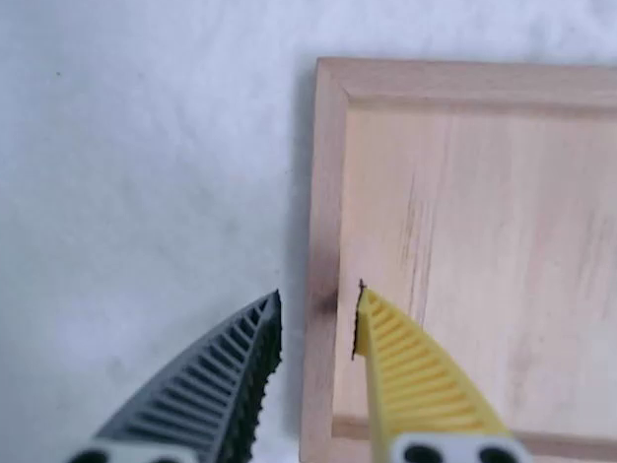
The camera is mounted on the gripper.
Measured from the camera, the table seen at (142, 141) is 13.2 centimeters away.
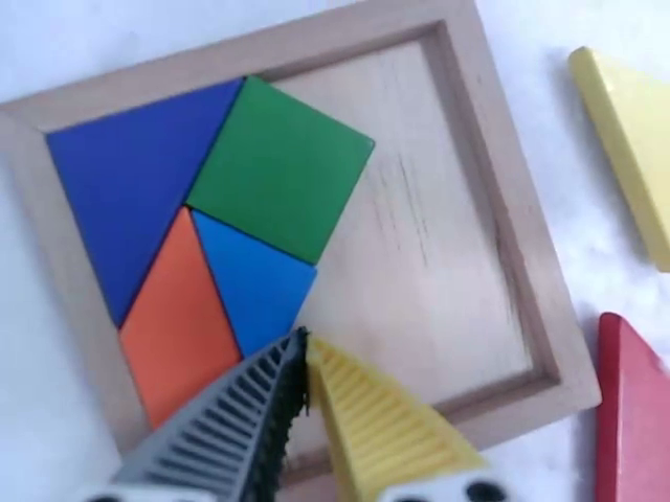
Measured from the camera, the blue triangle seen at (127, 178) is 11.3 centimeters away.
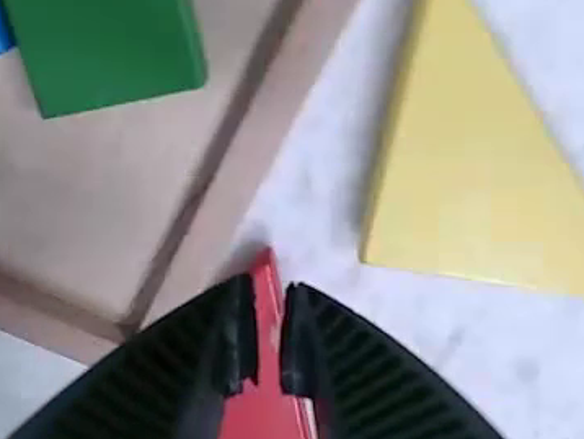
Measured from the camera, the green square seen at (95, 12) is 14.1 centimeters away.
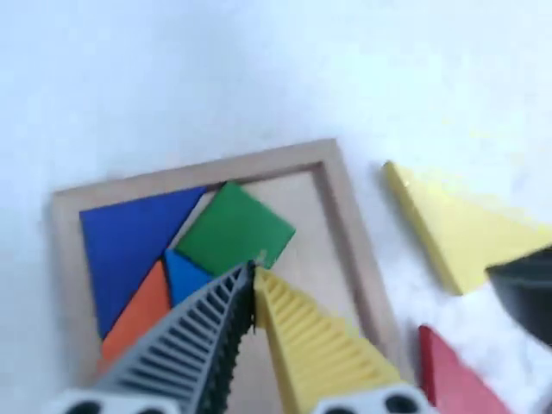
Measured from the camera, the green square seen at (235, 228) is 15.9 centimeters away.
